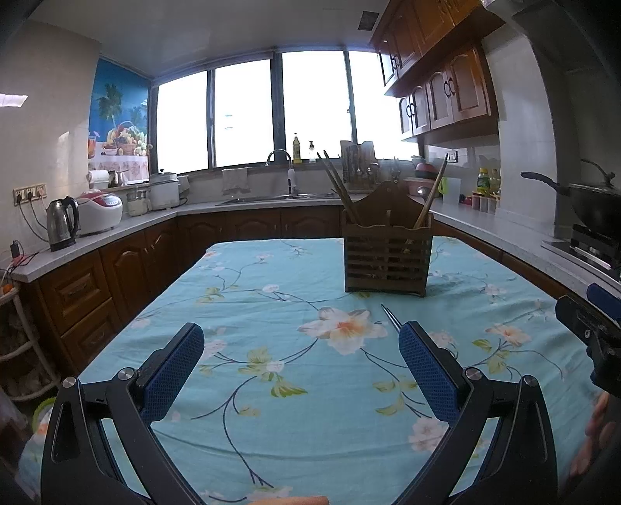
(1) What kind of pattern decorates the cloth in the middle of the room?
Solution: It has pale flowers with leafy branches on a light blue background.
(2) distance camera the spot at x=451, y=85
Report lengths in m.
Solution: 0.830 m
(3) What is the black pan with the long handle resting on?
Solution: The stove on the right
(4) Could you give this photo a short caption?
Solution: A robot gripper reaches over a cloth-covered table in a kitchen with wooden cabinets.
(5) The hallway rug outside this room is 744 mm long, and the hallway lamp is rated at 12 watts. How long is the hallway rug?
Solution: The hallway rug is 744 mm long.
